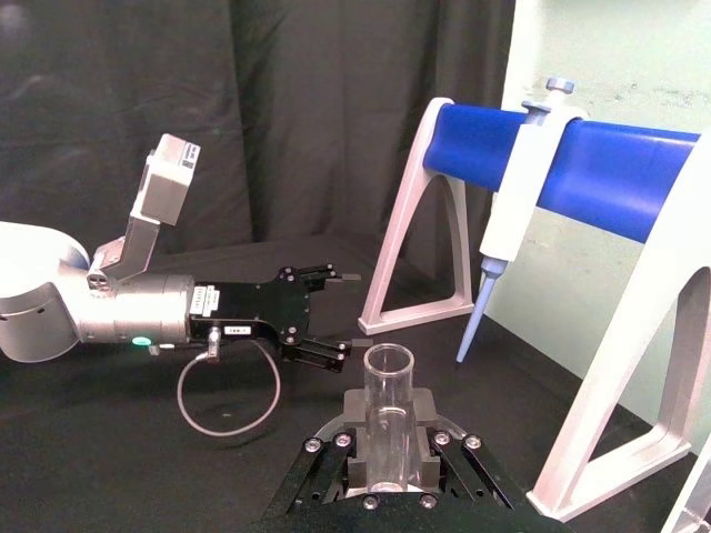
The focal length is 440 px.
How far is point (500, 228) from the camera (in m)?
0.339
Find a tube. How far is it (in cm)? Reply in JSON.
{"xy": [389, 363], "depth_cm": 14.8}
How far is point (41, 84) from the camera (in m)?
0.590
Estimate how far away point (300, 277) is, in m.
0.407
